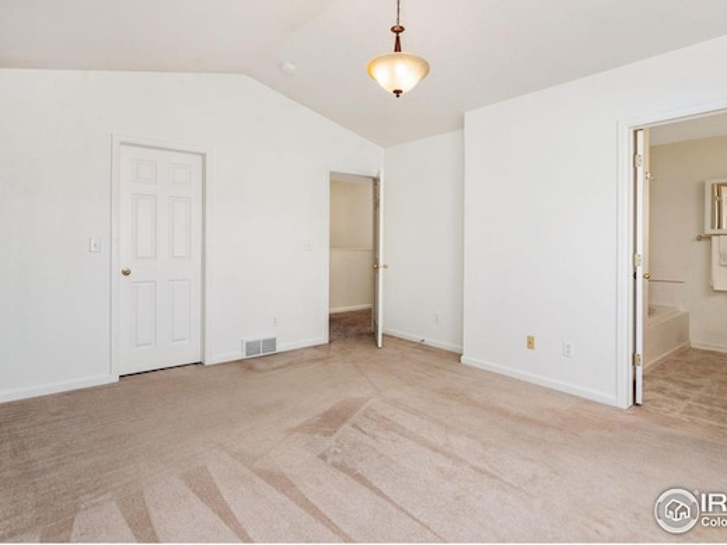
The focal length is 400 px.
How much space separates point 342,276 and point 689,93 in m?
5.40

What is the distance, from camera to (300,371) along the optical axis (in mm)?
3714

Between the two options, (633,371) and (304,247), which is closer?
(633,371)

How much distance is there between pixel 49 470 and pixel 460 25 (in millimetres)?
3632

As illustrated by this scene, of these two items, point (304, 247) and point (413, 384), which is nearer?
point (413, 384)

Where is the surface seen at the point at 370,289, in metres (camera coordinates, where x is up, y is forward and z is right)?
(-0.30, 7.36, 0.14)

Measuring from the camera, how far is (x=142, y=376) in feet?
11.8

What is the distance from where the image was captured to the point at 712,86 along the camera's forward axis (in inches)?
92.8

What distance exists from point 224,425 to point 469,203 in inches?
112

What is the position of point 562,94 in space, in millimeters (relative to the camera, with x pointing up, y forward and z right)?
(1439, 3090, 1611)

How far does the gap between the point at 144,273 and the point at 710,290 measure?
605cm

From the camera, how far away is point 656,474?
6.59 feet

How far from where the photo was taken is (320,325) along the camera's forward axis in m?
4.71

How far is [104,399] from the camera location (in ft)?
10.0

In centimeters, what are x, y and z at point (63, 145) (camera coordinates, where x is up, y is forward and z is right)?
(100, 315, -234)

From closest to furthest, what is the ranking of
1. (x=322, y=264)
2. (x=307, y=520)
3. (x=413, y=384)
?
(x=307, y=520) < (x=413, y=384) < (x=322, y=264)

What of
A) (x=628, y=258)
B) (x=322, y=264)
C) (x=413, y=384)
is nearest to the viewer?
(x=628, y=258)

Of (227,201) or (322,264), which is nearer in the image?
(227,201)

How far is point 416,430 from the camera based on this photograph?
8.21 ft

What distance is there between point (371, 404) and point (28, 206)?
295cm

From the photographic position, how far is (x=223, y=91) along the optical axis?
3888 mm

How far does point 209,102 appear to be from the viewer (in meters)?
3.81

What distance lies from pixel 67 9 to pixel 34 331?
2270 millimetres
